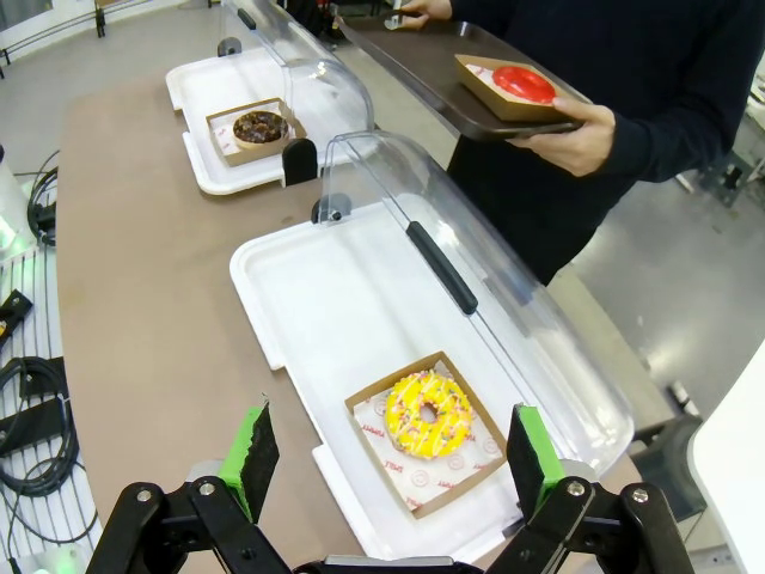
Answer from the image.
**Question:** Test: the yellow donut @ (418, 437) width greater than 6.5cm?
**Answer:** Yes.

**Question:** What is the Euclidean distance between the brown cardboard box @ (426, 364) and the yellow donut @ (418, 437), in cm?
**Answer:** Best guess: 8.5cm.

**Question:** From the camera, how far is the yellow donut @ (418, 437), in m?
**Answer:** Looks like 0.426m.

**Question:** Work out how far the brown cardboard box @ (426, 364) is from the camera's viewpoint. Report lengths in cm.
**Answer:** Estimated at 47.4cm.

